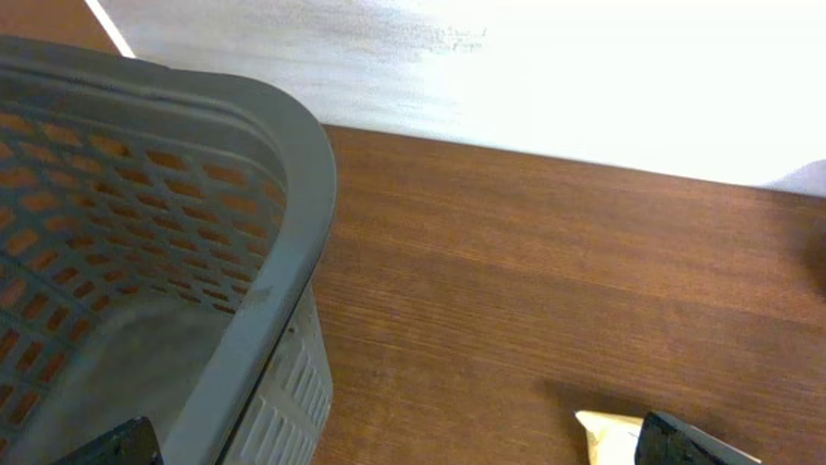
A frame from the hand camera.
[request] Along the tool's pointing axis, how far past the tip is the grey basket seen at (129, 178)?
[reply] That'd be 8.4 inches.
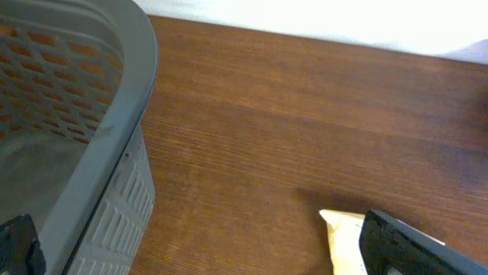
[request] Along the tool's pointing axis, how far past the tip is the grey basket seen at (16, 51)?
[reply] That'd be 8.3 inches.
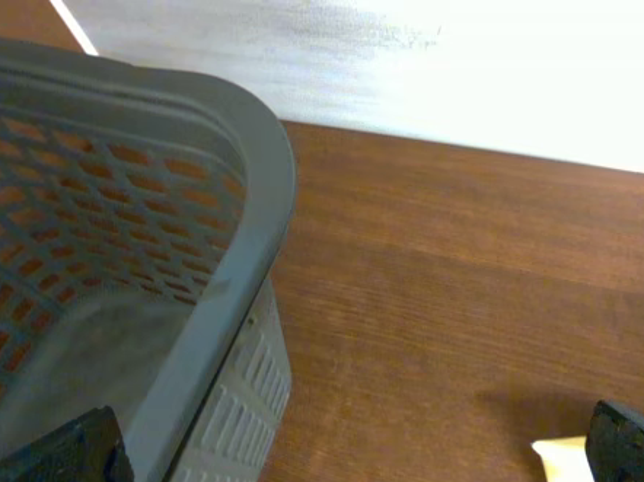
[request] Along the tool's pointing axis, how far past the tip is the grey basket seen at (92, 172)?
[reply] That'd be 8.9 inches.
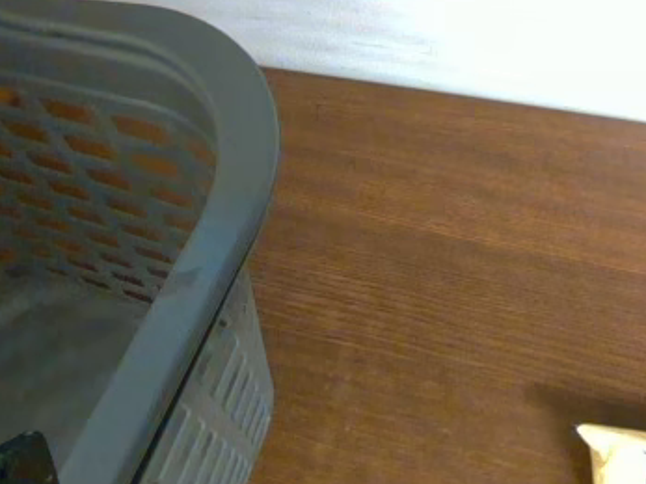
[request] Along the tool's pointing axis, how far past the tip is the grey basket seen at (17, 133)?
[reply] That'd be 8.3 inches.
